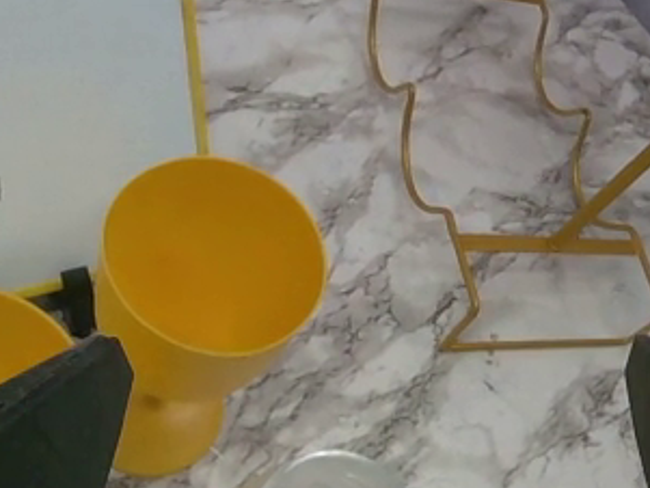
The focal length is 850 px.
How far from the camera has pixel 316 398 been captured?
0.48 m

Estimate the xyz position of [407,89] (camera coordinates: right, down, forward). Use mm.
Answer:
(63, -116, 634)

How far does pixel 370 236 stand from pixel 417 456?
0.484ft

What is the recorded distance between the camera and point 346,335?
510mm

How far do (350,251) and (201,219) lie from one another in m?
0.20

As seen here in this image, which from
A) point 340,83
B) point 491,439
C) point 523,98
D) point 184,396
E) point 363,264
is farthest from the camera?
point 523,98

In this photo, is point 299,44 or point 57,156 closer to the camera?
point 57,156

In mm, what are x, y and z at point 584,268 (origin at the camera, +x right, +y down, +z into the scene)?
(189, 18, 601)

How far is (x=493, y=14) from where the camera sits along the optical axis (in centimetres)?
71.8

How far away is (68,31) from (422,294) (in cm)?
26.4

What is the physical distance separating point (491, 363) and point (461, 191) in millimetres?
133

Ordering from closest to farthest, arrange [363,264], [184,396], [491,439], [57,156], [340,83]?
1. [184,396]
2. [57,156]
3. [491,439]
4. [363,264]
5. [340,83]

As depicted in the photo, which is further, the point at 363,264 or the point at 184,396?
the point at 363,264

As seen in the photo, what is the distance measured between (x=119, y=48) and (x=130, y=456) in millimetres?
199

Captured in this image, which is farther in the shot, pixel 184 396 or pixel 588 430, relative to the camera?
pixel 588 430

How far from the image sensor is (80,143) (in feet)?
1.38

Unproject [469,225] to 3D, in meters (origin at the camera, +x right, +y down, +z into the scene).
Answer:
(0.102, -0.013, 0.586)

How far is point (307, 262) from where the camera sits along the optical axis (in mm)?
337

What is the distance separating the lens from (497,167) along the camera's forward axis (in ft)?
2.05

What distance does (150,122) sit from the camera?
1.423 feet

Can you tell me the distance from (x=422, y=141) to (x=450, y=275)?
0.363ft

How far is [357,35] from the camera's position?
0.65 meters

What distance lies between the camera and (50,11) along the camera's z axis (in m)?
0.39
